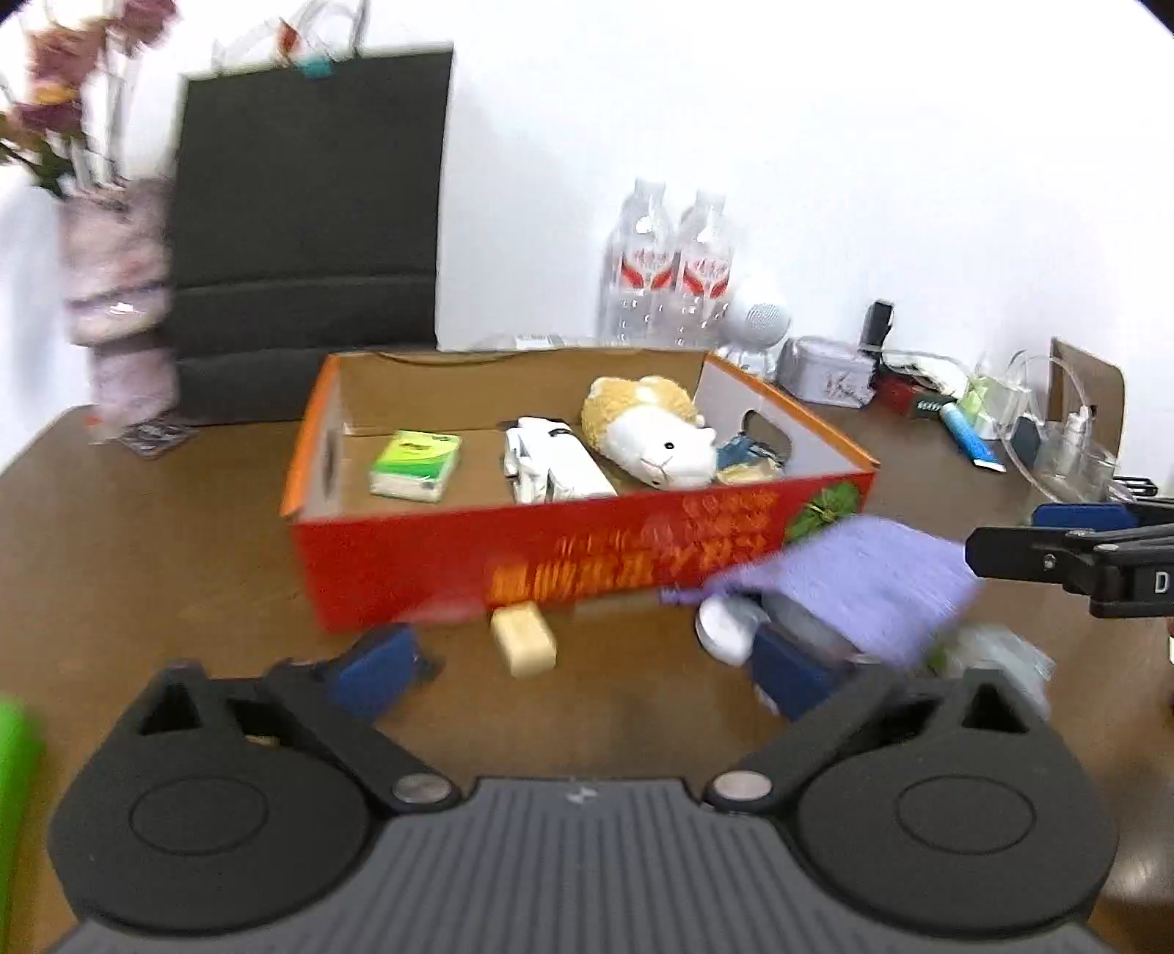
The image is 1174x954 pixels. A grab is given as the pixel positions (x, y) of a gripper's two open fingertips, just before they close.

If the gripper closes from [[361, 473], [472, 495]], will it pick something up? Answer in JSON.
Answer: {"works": false, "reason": "blocked"}

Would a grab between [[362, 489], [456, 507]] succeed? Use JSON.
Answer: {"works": false, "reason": "blocked"}

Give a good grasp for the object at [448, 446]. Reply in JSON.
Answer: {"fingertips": [[426, 510], [470, 450]]}

